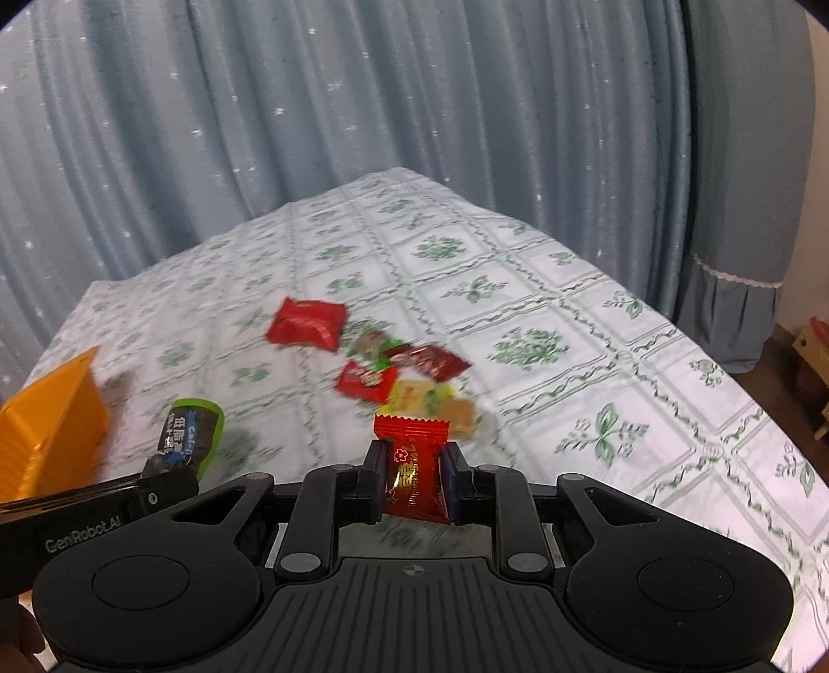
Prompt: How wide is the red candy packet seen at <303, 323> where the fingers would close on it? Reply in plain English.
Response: A gripper closing on the red candy packet seen at <303, 323> needs an opening of about 3.8 cm.

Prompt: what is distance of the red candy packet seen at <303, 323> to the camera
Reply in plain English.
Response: The camera is separated from the red candy packet seen at <303, 323> by 30.6 cm.

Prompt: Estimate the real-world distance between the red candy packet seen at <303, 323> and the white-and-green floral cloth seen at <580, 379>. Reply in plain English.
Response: The straight-line distance between the red candy packet seen at <303, 323> and the white-and-green floral cloth seen at <580, 379> is 21.3 cm.

